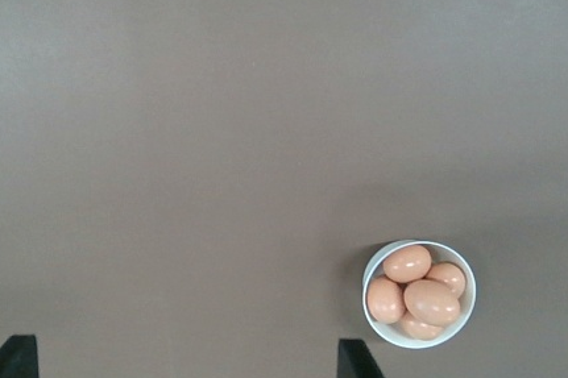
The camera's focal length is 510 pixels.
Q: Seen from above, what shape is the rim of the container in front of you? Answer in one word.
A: Round
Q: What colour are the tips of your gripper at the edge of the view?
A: They are black.
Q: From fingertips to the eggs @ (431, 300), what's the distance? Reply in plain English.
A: 41.2 centimeters away.
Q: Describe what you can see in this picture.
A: A small white bowl holding several brown eggs sits on a plain greyish-brown surface, with the dark tips of your gripper showing at the bottom edge.
